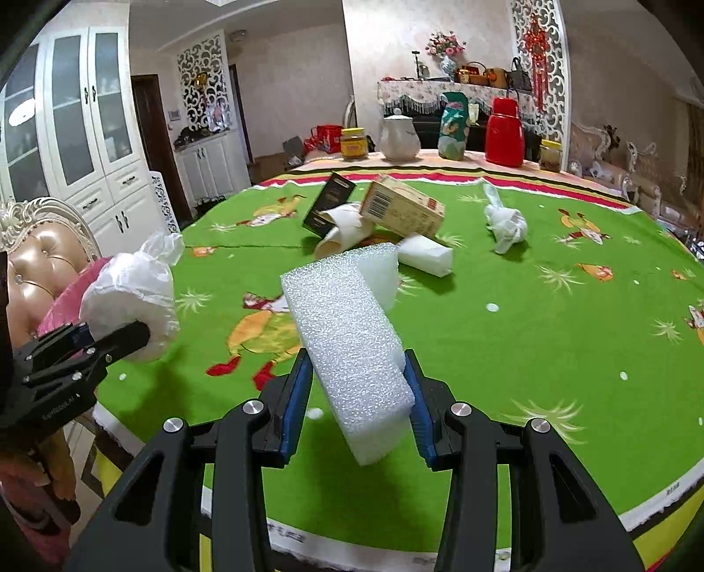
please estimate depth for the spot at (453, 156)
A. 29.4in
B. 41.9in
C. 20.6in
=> A. 29.4in
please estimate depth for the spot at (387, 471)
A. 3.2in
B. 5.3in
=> B. 5.3in
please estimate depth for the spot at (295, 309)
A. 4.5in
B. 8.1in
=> A. 4.5in
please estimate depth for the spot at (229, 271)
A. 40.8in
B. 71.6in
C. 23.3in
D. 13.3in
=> D. 13.3in
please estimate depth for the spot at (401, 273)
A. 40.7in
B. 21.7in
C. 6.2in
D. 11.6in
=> D. 11.6in
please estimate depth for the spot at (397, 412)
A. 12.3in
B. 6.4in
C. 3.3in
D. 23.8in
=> C. 3.3in
